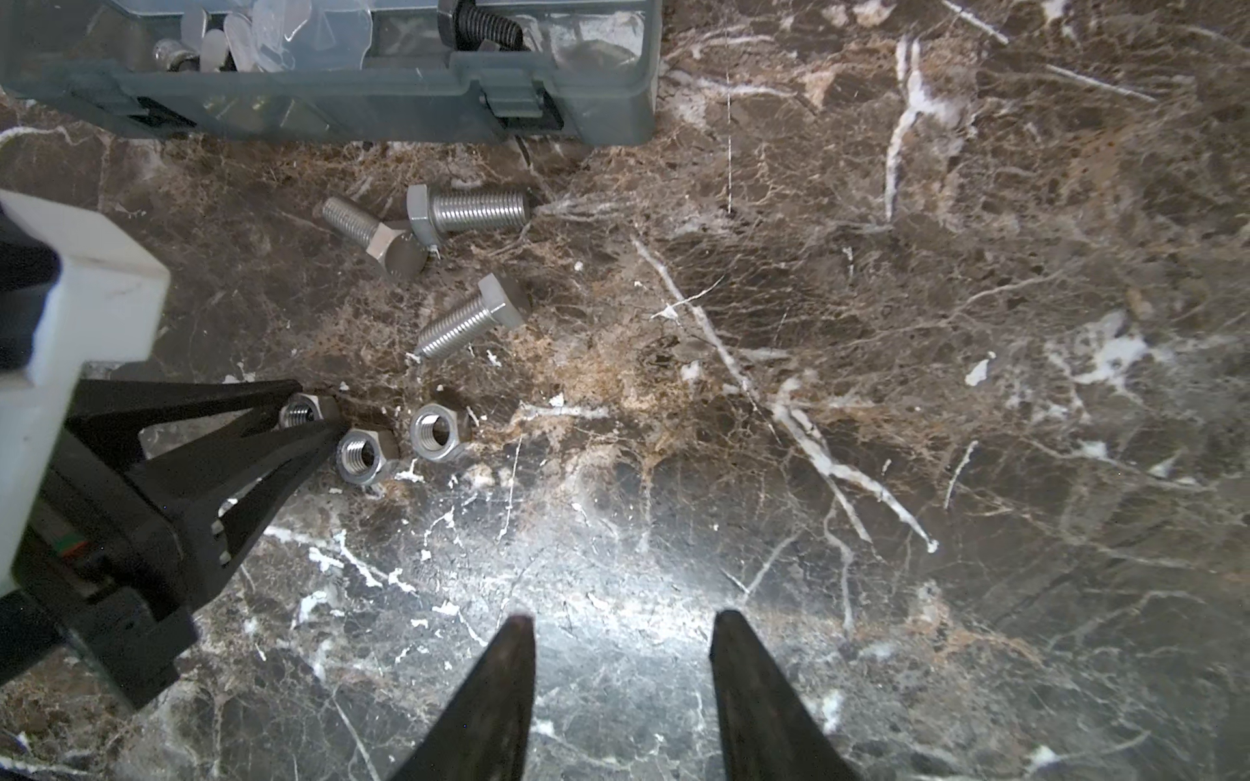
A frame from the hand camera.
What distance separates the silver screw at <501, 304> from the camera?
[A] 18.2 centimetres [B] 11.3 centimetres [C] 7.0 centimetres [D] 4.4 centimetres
[A]
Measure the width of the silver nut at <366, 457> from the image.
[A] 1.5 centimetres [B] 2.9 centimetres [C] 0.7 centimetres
[B]
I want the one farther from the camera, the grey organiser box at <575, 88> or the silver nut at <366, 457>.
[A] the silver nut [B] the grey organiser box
[A]
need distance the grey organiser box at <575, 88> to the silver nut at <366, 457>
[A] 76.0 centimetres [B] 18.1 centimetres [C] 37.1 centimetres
[B]
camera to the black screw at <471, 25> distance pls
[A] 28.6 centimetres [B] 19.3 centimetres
[B]
